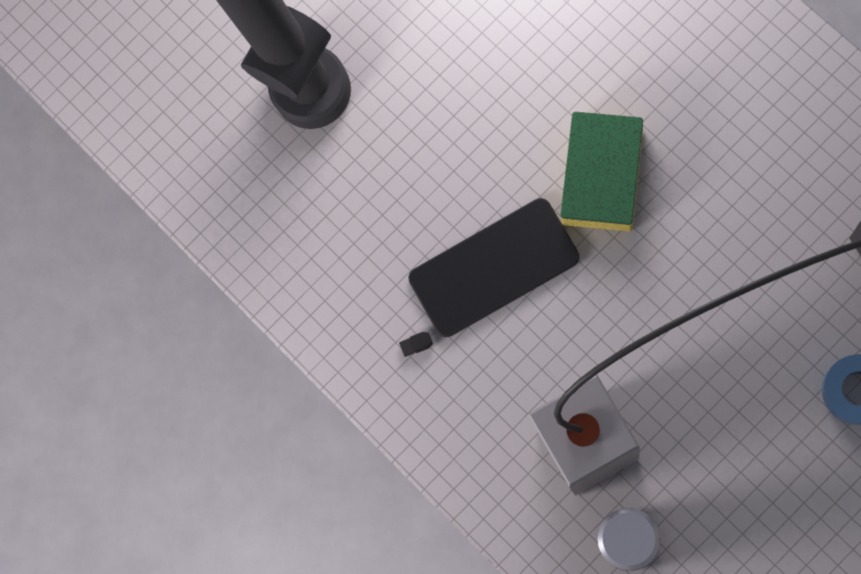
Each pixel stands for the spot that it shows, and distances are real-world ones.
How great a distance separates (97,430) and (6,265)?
0.310m

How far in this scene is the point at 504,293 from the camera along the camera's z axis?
1539 mm

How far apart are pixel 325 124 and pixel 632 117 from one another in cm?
30.7

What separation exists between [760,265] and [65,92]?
728mm

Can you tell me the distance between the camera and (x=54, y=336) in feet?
8.210

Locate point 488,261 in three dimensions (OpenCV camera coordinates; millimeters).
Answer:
(56, -25, 1547)

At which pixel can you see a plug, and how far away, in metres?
(416, 343), 1.539 metres

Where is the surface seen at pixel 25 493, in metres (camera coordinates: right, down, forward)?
(-0.629, 0.321, 2.463)

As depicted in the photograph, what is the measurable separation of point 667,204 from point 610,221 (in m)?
0.070

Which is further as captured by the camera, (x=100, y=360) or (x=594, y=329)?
(x=100, y=360)

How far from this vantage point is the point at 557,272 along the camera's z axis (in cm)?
153.7

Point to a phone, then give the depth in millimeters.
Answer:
(493, 267), 1545 millimeters

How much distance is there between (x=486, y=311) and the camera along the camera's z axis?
1538 millimetres

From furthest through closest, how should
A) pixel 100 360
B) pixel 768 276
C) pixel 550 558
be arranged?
pixel 100 360 → pixel 550 558 → pixel 768 276

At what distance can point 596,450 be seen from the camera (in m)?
1.361

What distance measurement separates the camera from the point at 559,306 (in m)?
1.539

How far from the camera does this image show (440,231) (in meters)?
1.567

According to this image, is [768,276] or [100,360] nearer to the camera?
[768,276]

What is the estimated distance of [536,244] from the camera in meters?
1.544
